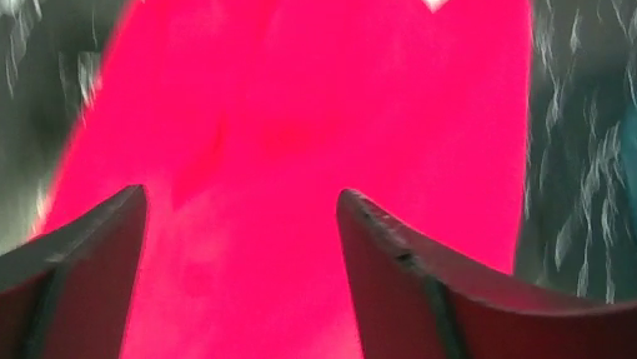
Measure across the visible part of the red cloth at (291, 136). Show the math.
Physical span ≈ 36.6 cm
Edge pixels: (73, 136), (525, 136)
Span in pixels = 525 − 73 = 452 px
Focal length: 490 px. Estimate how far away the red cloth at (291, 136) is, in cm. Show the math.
Depth = focal length × physical span ÷ span in pixels = 490 × 36.6 ÷ 452 = 39.7 cm
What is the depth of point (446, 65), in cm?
40.2
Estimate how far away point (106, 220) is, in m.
0.112
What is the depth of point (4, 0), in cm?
34.0
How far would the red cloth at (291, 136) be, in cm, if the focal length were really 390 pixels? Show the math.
Depth = focal length × physical span ÷ span in pixels = 390 × 36.6 ÷ 452 = 31.6 cm
